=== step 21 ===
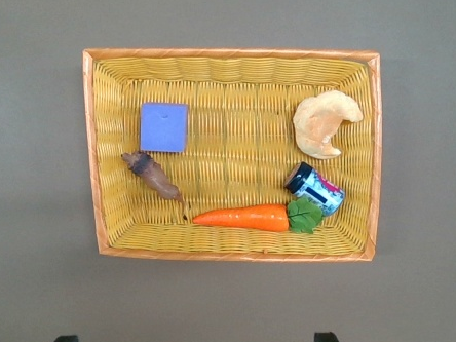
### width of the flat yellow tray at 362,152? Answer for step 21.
I'd say 15.4 in.

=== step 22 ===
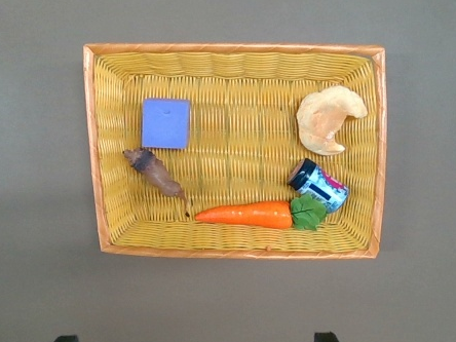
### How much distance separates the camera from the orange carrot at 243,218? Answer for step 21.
Its depth is about 23.1 in.

